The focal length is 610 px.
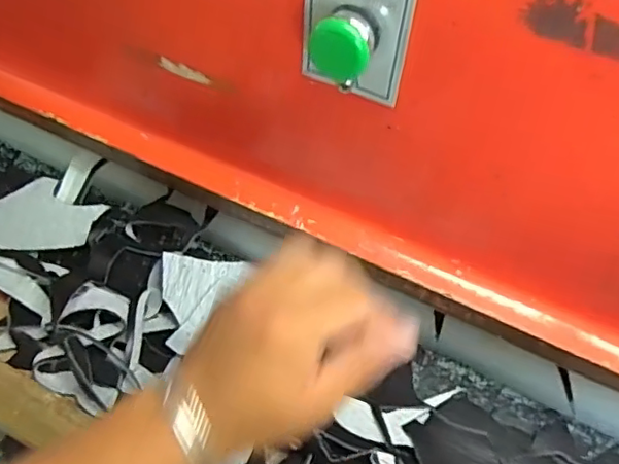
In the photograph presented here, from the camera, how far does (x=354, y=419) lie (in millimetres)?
459

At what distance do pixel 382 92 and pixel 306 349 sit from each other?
16.5cm

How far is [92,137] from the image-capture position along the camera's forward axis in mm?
530

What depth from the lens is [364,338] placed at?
29.6 cm

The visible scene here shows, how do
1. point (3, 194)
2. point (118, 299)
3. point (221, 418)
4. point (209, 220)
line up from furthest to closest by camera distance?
point (3, 194)
point (209, 220)
point (118, 299)
point (221, 418)

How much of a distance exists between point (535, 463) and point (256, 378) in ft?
0.964

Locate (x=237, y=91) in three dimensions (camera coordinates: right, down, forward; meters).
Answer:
(-0.075, -0.141, 0.633)

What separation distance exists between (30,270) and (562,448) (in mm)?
465

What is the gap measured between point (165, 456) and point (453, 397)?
11.24 inches

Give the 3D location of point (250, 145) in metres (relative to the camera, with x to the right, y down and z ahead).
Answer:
(-0.064, -0.089, 0.651)

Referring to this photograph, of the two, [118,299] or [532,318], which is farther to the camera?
[118,299]

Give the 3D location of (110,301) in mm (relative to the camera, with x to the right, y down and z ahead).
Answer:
(-163, 58, 484)

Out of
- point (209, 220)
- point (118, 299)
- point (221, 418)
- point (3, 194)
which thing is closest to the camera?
point (221, 418)

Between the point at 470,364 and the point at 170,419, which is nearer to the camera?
the point at 170,419

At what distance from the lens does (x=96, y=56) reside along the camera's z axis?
70.4 centimetres

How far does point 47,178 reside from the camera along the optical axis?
0.618m

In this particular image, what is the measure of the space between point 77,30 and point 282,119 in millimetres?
252

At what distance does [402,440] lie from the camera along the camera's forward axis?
18.20 inches

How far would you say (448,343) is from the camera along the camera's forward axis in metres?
0.533

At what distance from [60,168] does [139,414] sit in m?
0.396

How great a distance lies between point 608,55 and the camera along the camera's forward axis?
0.294m

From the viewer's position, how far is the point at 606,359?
1.373 feet
